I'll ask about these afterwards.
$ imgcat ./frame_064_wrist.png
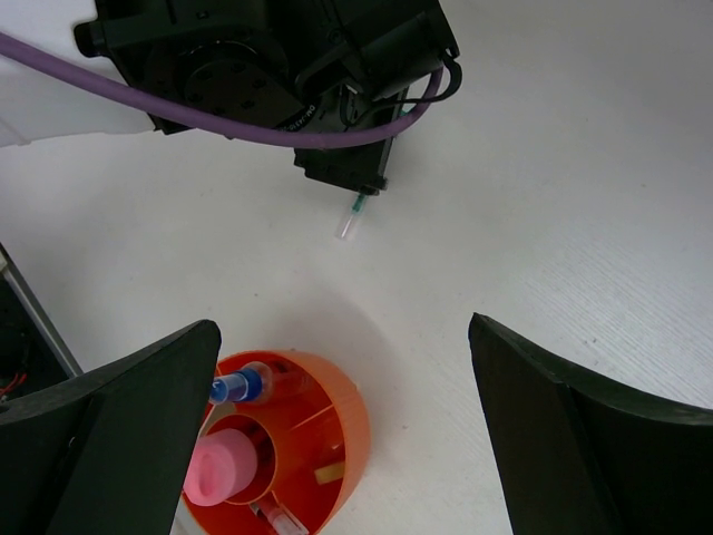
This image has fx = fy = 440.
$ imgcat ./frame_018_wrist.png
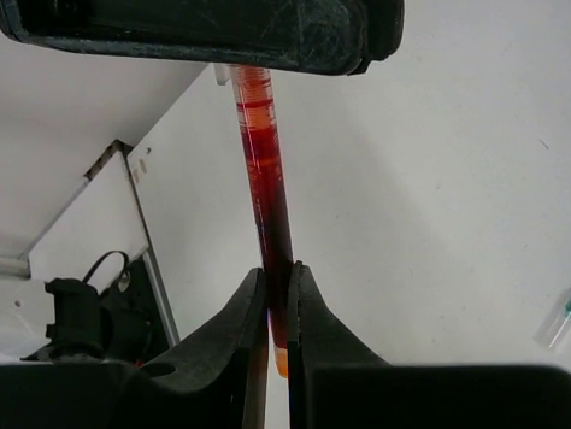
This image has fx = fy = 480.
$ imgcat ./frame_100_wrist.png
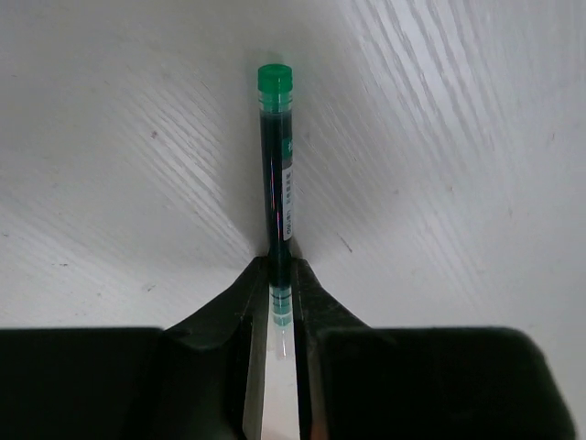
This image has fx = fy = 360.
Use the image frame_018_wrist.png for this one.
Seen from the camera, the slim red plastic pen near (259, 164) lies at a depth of 12.6 centimetres.
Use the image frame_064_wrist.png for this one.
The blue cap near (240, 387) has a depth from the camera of 28.9 centimetres.
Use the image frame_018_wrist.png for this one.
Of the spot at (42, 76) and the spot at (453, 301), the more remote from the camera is the spot at (42, 76).
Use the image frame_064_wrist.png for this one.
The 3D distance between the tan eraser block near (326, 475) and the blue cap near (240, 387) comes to 12.3 centimetres.
